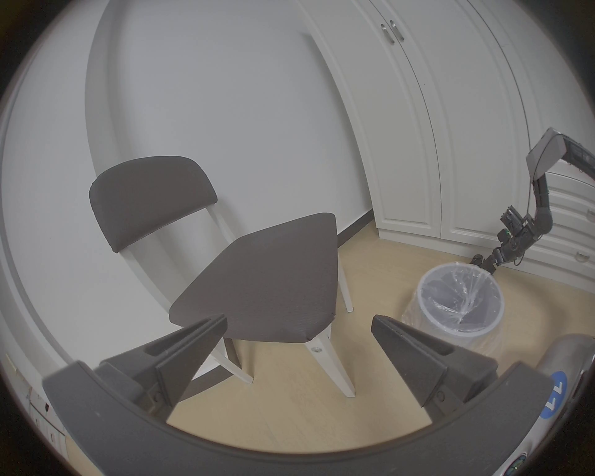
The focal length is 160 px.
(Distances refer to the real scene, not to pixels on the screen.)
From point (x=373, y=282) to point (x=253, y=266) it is 620 mm.
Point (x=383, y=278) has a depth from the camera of 711 mm.
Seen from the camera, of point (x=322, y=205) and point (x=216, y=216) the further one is point (x=322, y=205).
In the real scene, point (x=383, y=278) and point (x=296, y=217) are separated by 556 mm, point to point.
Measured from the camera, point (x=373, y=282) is 713 mm away.
